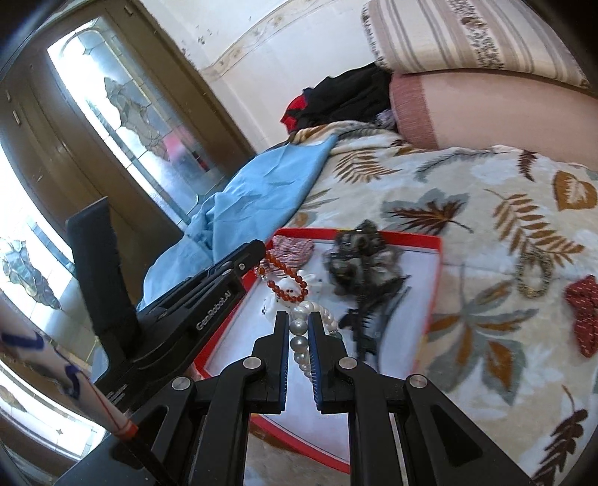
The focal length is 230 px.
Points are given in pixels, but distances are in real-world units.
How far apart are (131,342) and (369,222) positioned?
26.9 centimetres

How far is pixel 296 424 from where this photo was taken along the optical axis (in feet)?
0.632

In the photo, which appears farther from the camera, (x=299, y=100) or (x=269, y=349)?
(x=299, y=100)

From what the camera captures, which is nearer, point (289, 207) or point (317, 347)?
point (317, 347)

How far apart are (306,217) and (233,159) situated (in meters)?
0.888

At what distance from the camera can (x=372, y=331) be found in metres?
0.206

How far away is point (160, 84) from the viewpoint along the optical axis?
724mm

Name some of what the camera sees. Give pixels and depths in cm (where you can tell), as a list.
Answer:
- red-and-white striped scrunchie [293, 247]: 33.5 cm
- patterned hair tie [533, 277]
- white pearl bracelet [303, 348]
- red dotted scrunchie [585, 314]
- dark floral scrunchie [361, 258]: 24.9 cm
- red-rimmed white tray [435, 262]: 23.8 cm

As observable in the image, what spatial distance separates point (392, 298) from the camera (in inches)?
9.13

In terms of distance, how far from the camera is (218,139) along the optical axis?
1.030 m

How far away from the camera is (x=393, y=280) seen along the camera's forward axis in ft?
0.730

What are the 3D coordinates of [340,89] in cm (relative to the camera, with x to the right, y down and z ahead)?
(14.3, -53.7, 57.5)

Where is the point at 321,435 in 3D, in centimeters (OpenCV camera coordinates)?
(2.6, 17.4, 17.5)

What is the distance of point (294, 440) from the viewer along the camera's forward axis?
17.3cm

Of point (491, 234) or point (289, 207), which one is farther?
point (289, 207)

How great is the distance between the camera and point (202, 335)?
0.108 metres

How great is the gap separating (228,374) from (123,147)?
3.593ft

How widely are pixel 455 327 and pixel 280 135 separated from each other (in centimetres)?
120.6
